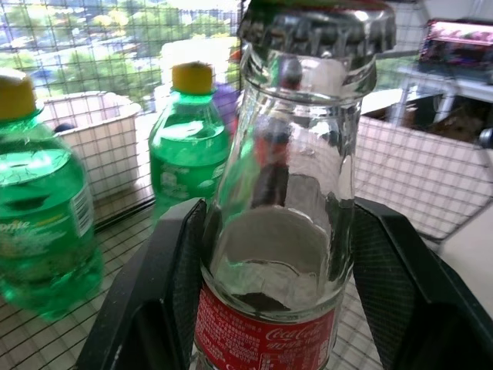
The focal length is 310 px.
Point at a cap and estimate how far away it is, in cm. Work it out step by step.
Pixel: (192, 77)
Endpoints: (172, 78), (212, 78)
Size in pixels = 212 - 172 = 40 px
Actual size ≈ 2.8 cm
Distance = focal length × actual size / size in pixels = 310 × 2.8 / 40 = 21.7 cm
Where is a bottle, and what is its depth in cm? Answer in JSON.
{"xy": [50, 254], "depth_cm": 18.6}
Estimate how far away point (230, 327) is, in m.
0.080
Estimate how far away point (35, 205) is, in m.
0.166
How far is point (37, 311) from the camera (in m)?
0.212
